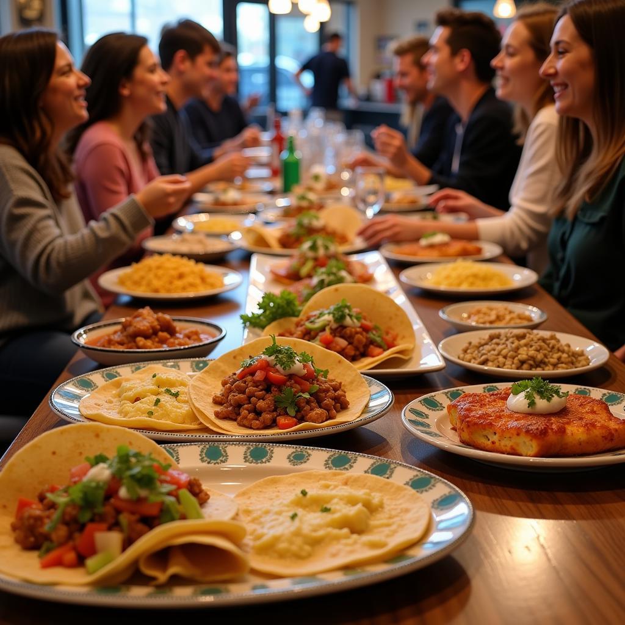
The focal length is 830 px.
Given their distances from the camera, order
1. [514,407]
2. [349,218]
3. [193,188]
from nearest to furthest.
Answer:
[514,407] < [349,218] < [193,188]

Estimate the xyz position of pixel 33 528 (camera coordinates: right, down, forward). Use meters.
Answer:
(-0.35, 0.27, 1.04)

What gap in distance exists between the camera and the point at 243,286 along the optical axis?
2807 millimetres

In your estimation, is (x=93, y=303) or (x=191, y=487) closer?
(x=191, y=487)

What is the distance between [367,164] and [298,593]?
4.20 m

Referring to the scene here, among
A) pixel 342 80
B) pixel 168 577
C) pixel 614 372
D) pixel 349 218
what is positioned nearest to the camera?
pixel 168 577

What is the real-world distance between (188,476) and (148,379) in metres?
0.55

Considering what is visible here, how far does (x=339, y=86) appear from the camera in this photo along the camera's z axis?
15.9m

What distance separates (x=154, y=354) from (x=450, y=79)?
3480 millimetres

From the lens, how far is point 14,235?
2617 millimetres

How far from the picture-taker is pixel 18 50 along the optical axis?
2826 mm

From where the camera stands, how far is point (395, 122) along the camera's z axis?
552 inches

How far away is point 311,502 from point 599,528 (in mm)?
415

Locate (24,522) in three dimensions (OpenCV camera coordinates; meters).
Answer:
(-0.36, 0.26, 1.05)

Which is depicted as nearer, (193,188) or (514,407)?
(514,407)

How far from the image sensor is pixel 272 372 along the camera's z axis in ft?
4.97

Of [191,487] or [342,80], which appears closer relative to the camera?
[191,487]

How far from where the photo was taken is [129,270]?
2.69 meters

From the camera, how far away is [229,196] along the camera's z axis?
175 inches

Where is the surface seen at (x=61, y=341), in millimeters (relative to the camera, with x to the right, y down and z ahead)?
(-803, 93, 2660)

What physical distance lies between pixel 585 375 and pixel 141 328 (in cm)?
103

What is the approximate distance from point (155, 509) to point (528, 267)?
3.35 metres

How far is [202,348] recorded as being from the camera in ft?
6.31
